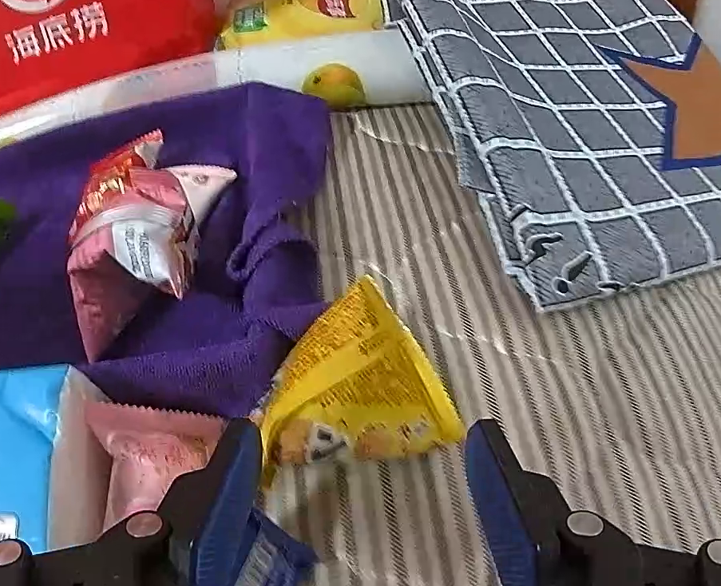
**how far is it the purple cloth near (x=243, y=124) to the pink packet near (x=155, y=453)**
20.7 cm

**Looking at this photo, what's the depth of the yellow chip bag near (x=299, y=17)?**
34.6 cm

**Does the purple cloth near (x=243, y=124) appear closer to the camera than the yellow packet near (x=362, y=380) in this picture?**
No

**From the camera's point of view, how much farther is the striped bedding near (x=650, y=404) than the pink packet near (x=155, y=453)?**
4.0 cm

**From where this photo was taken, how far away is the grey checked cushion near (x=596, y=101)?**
27.4 cm

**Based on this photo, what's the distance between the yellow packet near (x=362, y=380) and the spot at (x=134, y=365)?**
8.2 cm

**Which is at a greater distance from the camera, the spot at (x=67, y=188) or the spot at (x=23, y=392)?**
The spot at (x=67, y=188)

